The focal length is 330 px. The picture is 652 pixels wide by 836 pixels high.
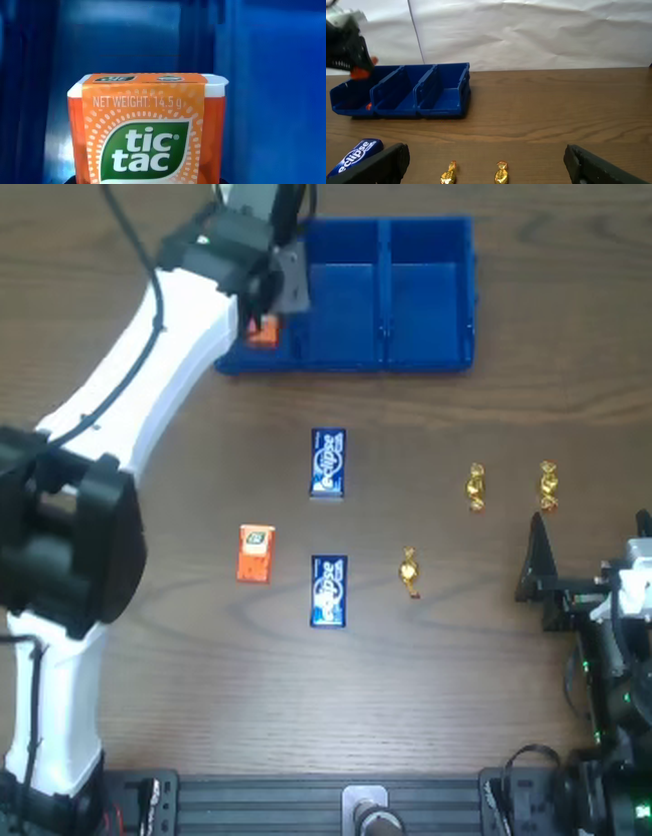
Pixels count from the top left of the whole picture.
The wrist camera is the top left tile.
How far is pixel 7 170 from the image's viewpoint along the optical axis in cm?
15.0

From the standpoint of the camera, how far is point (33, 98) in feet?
0.60

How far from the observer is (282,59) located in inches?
9.47

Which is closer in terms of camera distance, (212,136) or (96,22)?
(212,136)

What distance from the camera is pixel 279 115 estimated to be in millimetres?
235

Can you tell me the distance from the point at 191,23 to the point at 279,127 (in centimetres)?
9.6

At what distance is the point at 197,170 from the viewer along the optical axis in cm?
7.5

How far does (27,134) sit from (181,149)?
12.9cm

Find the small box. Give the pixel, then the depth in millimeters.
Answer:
(148,163), 75 millimeters

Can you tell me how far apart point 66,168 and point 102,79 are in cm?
15.0

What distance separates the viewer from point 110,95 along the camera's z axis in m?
0.07

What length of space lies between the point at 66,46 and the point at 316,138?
185 millimetres

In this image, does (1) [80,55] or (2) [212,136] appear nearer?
(2) [212,136]

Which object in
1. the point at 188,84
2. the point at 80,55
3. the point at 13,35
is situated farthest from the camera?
the point at 80,55

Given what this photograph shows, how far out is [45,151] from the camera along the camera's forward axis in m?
0.21

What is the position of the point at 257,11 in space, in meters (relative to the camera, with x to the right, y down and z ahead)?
(0.069, -0.059, 0.240)

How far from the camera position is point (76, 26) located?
22.1cm

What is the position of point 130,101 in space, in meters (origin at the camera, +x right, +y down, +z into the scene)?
(-0.007, 0.002, 0.071)
